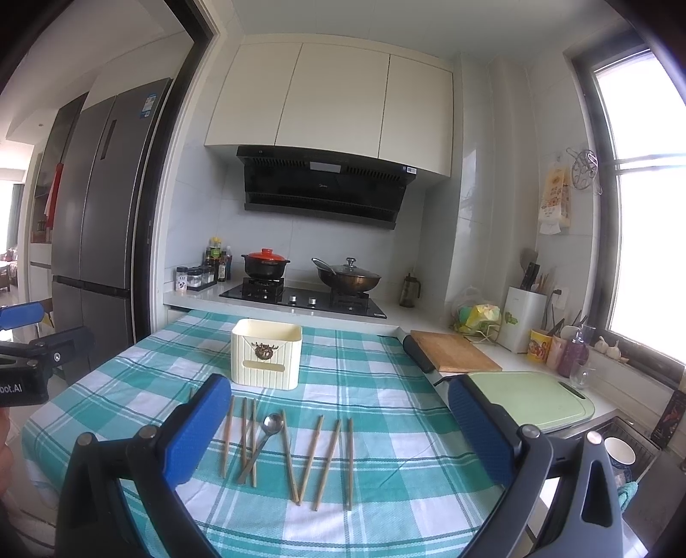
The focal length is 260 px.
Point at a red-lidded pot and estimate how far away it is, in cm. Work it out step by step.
Location: (265, 264)
Endpoints: (264, 279), (266, 248)
Apparent size = √((266 − 264)² + (279 − 248)²) = 31 px
Physical size ≈ 15.7 cm
Depth = focal length × physical size / apparent size = 260 × 15.7 / 31 = 131.7 cm
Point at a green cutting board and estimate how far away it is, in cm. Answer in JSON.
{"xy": [534, 398], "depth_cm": 48.0}
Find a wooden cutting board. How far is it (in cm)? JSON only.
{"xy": [451, 353], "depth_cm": 73.9}
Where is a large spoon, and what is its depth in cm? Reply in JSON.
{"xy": [272, 425], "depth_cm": 43.1}
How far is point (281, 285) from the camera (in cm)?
137.3
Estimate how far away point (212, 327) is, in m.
0.876
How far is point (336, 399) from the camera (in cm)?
57.9
